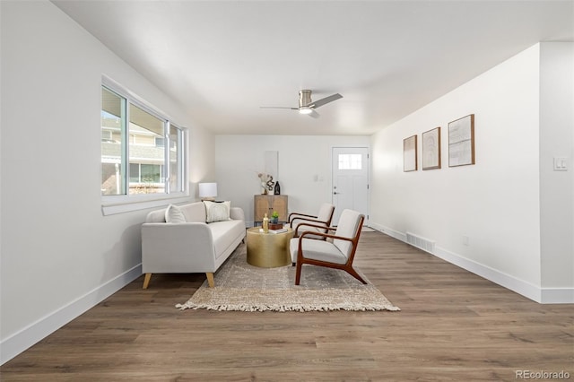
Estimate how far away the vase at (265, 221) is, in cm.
380.7
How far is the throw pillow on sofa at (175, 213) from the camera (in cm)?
314.6
